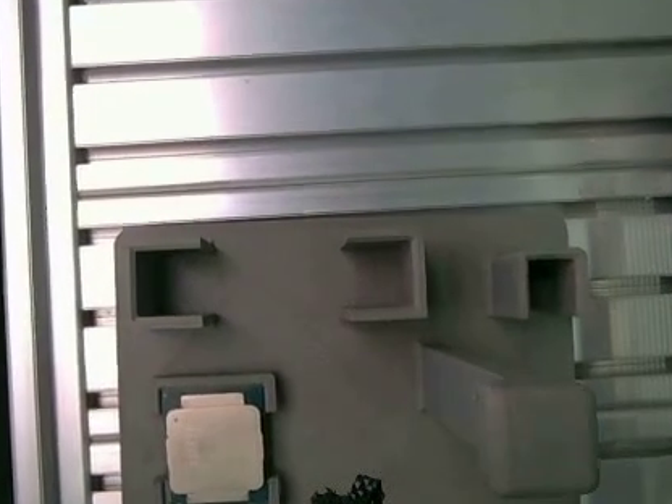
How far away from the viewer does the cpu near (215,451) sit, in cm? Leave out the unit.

28.3

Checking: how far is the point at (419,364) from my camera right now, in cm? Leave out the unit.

30.4

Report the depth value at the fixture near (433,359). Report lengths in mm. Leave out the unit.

277

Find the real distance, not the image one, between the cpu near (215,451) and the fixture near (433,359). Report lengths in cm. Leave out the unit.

10.6

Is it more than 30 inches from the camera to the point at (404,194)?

No.

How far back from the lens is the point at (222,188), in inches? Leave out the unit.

12.4

